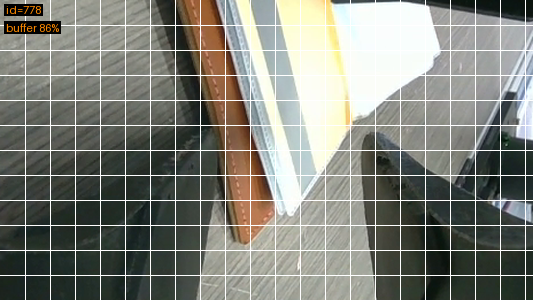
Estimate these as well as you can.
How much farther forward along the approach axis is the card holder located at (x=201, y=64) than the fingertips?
0.9 cm

